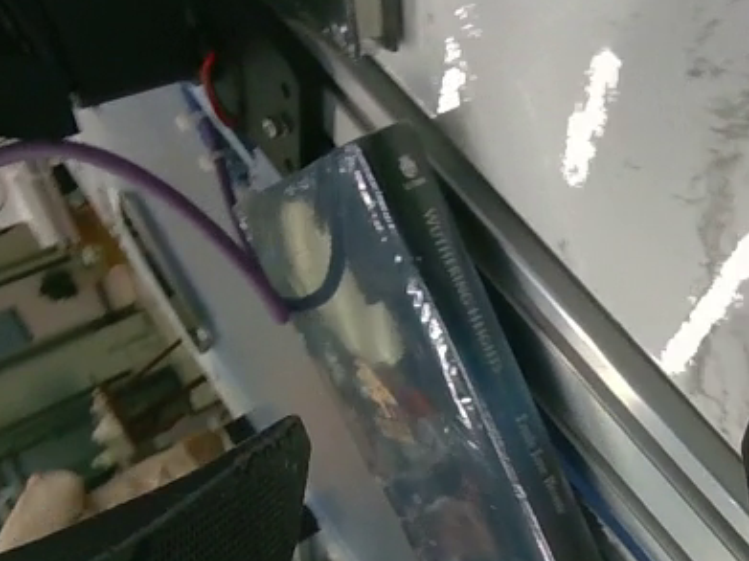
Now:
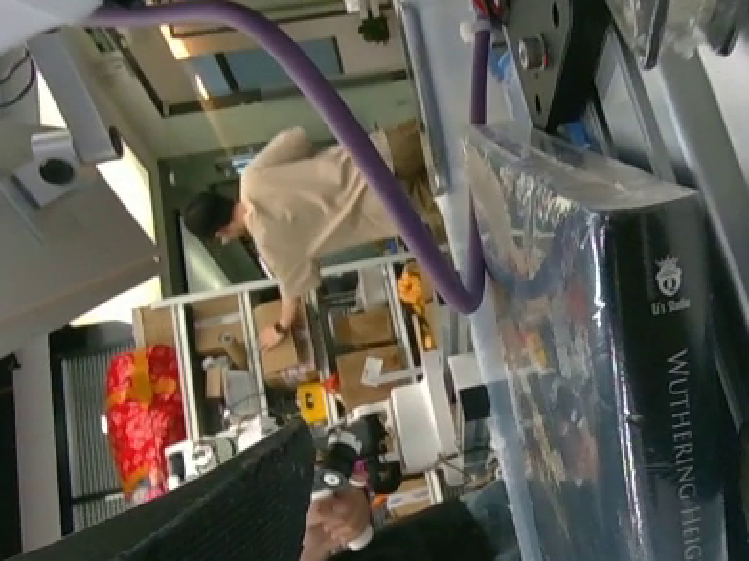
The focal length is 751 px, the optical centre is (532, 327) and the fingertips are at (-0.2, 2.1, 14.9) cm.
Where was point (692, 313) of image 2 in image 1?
[431, 187]
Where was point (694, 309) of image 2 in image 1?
[431, 184]
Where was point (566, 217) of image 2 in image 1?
[333, 164]
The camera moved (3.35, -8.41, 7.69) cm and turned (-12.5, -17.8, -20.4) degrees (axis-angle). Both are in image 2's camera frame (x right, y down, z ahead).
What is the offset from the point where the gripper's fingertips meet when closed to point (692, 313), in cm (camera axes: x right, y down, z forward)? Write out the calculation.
In image 1: (431, 187)
Lens distortion: small
Corrected for the turn = (431, 187) rotated by (12.5, 17.8, 20.4) degrees = (755, 19)
Shift in y = 19 - 313 = -294 px
Pixels from centre = 19 - 327 = -308 px
Depth = (focal length * move down - pixels from centre * move ahead) / shift = (751 * (-8.41) - (-308) * 7.69) / (-294) = (-6315.91 - (-2368.52)) / (-294) = -3947.39 / (-294) = 13.4 cm
Right of the camera = (x - centre x) * depth / focal length = (692 - 532) * 13.4 / 751 = 2.9 cm
Down from the camera = (y - centre y) * depth / focal length = (313 - 327) * 13.4 / 751 = -0.2 cm
From the fingertips = (right, down, depth) - fingertips = (2.9, -0.2, 13.4) - (-0.2, 2.1, 14.9) = (3.1, -2.3, -1.5) cm
Between the fingers? no
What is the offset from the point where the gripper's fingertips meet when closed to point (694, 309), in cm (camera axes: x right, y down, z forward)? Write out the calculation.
In image 1: (431, 184)
Lens distortion: small
Corrected for the turn = (431, 184) rotated by (12.5, 17.8, 20.4) degrees = (757, 16)
Shift in y = 16 - 309 = -293 px
Pixels from centre = 16 - 327 = -311 px
Depth = (focal length * move down - pixels from centre * move ahead) / shift = (751 * (-8.41) - (-311) * 7.69) / (-293) = (-6315.91 - (-2391.59)) / (-293) = -3924.32 / (-293) = 13.4 cm
Right of the camera = (x - centre x) * depth / focal length = (694 - 532) * 13.4 / 751 = 2.9 cm
Down from the camera = (y - centre y) * depth / focal length = (309 - 327) * 13.4 / 751 = -0.3 cm
From the fingertips = (right, down, depth) - fingertips = (2.9, -0.3, 13.4) - (-0.2, 2.1, 14.9) = (3.1, -2.4, -1.5) cm
Between the fingers? no
